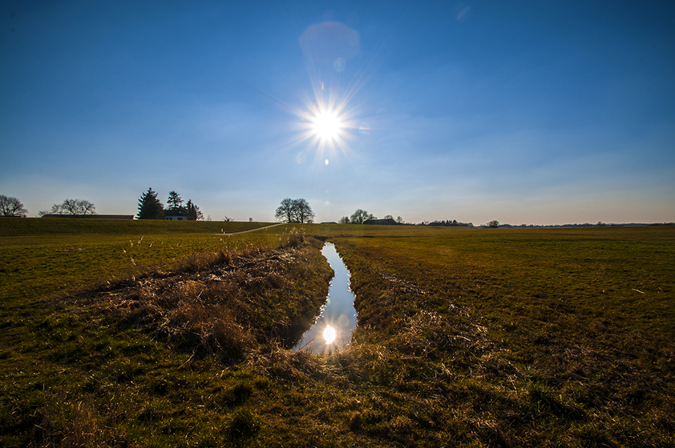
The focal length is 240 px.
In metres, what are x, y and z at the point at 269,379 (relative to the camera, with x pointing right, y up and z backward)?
(-1.74, -3.98, -6.13)

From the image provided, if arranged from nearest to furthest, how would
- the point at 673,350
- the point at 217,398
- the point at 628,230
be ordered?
the point at 217,398, the point at 673,350, the point at 628,230

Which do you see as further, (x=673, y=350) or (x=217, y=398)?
(x=673, y=350)

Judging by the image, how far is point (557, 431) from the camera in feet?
15.0

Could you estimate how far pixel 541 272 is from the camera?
1577 cm

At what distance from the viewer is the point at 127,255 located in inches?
712

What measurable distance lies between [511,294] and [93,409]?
48.8 feet

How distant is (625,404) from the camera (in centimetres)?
508

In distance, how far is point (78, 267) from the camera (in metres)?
13.6

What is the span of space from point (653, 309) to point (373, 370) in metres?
11.5

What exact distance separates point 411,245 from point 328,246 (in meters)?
14.8

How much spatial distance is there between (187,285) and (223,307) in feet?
6.80

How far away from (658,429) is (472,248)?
26.6 metres

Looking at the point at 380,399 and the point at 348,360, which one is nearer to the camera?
the point at 380,399

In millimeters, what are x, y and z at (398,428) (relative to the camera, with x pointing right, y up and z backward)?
(1202, -4051, -4738)

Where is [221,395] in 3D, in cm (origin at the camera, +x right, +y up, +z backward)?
(-254, -375, -523)

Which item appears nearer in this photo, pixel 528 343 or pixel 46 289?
pixel 528 343

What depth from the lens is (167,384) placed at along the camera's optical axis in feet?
17.6

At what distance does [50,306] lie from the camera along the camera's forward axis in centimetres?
823

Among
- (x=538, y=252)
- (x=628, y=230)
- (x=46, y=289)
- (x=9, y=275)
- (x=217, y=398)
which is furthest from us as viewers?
(x=628, y=230)

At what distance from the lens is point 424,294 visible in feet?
39.9

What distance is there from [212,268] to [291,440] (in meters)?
11.8

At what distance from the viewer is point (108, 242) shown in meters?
27.3
